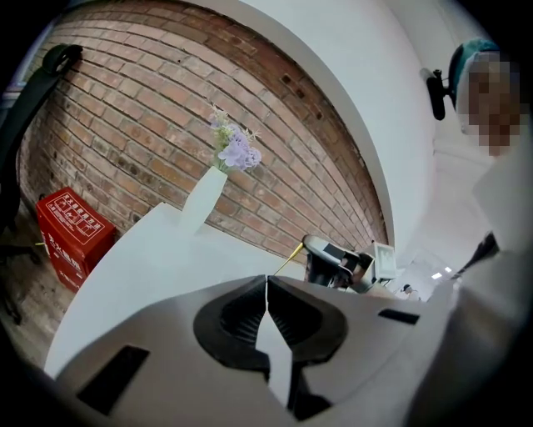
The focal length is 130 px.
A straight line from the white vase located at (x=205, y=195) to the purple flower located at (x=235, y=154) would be 14 centimeters long.
